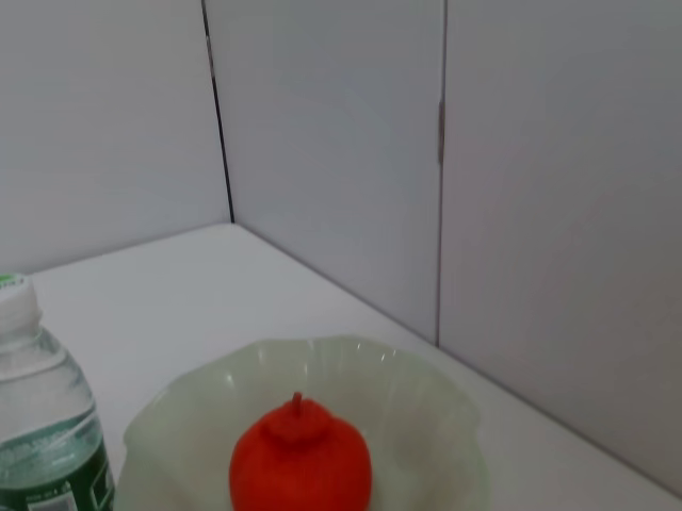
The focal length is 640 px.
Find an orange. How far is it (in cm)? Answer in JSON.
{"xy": [301, 461], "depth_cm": 36.8}
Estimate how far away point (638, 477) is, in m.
0.418
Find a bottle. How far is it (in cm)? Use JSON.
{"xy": [43, 427], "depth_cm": 31.7}
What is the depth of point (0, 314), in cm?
29.5
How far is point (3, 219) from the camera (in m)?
0.702
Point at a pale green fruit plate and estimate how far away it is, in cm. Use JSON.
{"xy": [426, 399], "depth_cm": 43.1}
